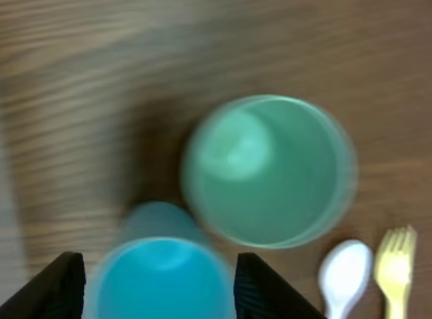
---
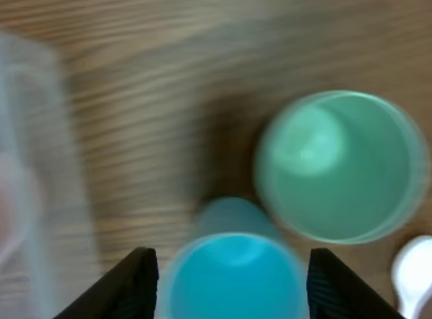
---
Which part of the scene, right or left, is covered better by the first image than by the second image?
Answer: right
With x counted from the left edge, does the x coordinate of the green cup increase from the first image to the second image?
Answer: yes
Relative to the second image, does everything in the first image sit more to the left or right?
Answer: left
